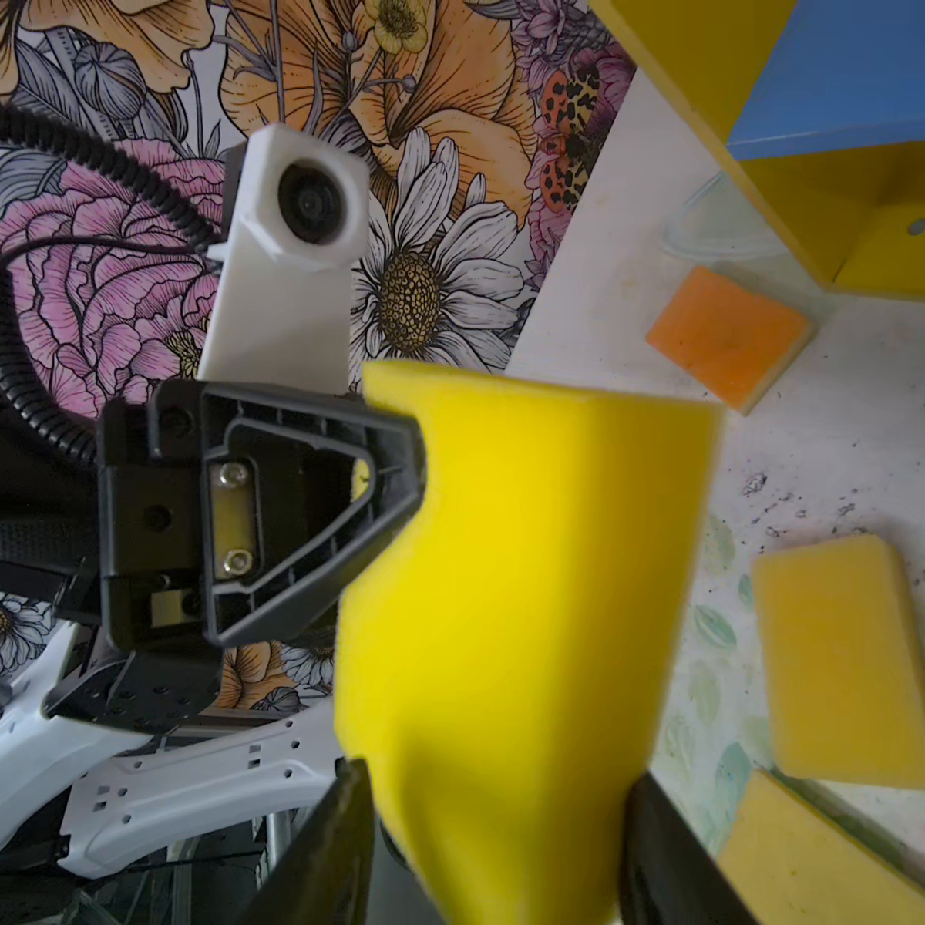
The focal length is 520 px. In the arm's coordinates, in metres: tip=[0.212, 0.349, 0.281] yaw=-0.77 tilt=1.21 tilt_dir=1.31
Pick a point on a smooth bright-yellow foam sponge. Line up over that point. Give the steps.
Smooth bright-yellow foam sponge: pixel (852, 714)
Spot straight below the gripper: (485, 786)
Error right in the picture ≈ -0.020 m (measured in the arm's xy plane; from this camera angle, the point appears right of the landing spot)
Error up in the picture ≈ 0.028 m
Picture right, in the arm's axes = (cos(yaw), sin(yaw)) = (cos(-0.77), sin(-0.77)) = (0.718, -0.696)
Picture up, in the arm's axes = (-sin(yaw), cos(yaw)) = (0.696, 0.718)
Move = error right × picture right + error up × picture up = -0.020 × (0.718, -0.696) + 0.028 × (0.696, 0.718) = (0.005, 0.034) m
Target = tip + move = (0.212, 0.349) + (0.005, 0.034) = (0.217, 0.383) m
Distance to move = √(0.005² + 0.034²) = 0.034 m
Lined up already (within 0.02 m)? 0.034 ≥ 0.02, so no
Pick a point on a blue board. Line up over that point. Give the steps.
Blue board: pixel (883, 72)
Spot straight below the gripper: (485, 786)
Error right in the picture ≈ 0.097 m
Error up in the picture ≈ 0.232 m
Picture right, in the arm's axes = (cos(yaw), sin(yaw)) = (cos(-0.77), sin(-0.77)) = (0.718, -0.696)
Picture up, in the arm's axes = (-sin(yaw), cos(yaw)) = (0.696, 0.718)
Move = error right × picture right + error up × picture up = 0.097 × (0.718, -0.696) + 0.232 × (0.696, 0.718) = (0.231, 0.099) m
Target = tip + move = (0.212, 0.349) + (0.231, 0.099) = (0.443, 0.448) m
Distance to move = √(0.231² + 0.099²) = 0.251 m
Lined up already (within 0.02 m)? 0.251 ≥ 0.02, so no
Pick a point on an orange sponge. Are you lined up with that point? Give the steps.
Orange sponge: pixel (724, 332)
Spot straight below the gripper: (485, 786)
Error right in the picture ≈ -0.032 m (measured in the arm's xy plane; from this camera angle, the point appears right of the landing spot)
Error up in the picture ≈ 0.276 m
Picture right, in the arm's axes = (cos(yaw), sin(yaw)) = (cos(-0.77), sin(-0.77)) = (0.718, -0.696)
Picture up, in the arm's axes = (-sin(yaw), cos(yaw)) = (0.696, 0.718)
Move = error right × picture right + error up × picture up = -0.032 × (0.718, -0.696) + 0.276 × (0.696, 0.718) = (0.169, 0.220) m
Target = tip + move = (0.212, 0.349) + (0.169, 0.220) = (0.381, 0.569) m
Distance to move = √(0.169² + 0.220²) = 0.277 m
Lined up (within 0.02 m)? 0.277 ≥ 0.02, so no
